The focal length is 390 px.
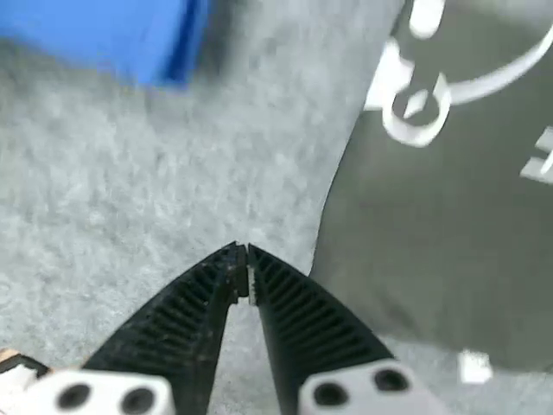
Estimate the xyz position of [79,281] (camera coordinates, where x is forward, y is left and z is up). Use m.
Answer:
(0.208, 0.101, -0.042)

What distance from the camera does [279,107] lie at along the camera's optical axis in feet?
0.589

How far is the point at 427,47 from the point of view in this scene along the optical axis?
16.3 cm

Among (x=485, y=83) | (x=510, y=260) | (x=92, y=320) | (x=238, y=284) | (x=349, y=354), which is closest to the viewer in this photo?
(x=349, y=354)

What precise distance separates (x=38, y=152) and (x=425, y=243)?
0.184 meters

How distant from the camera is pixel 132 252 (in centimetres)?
20.3

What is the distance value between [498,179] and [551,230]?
3.9cm

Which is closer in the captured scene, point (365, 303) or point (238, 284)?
point (238, 284)

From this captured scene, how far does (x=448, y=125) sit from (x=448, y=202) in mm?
35

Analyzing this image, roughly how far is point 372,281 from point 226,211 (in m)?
0.078

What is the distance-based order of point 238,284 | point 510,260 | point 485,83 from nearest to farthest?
point 238,284
point 485,83
point 510,260

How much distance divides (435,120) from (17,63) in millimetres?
181

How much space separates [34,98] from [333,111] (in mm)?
133

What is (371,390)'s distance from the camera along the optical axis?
74 mm

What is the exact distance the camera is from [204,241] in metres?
0.203

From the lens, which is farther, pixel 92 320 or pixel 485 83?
pixel 92 320

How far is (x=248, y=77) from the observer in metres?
0.174

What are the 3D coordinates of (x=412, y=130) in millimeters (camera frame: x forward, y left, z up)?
(172, -61, 31)

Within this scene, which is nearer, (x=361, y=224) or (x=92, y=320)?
(x=361, y=224)

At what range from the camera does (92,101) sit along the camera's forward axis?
17.5 cm

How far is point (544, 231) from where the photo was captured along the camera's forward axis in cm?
18.7

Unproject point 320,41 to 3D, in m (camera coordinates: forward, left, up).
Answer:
(0.171, -0.021, 0.069)

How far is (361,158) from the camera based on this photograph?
0.177 m
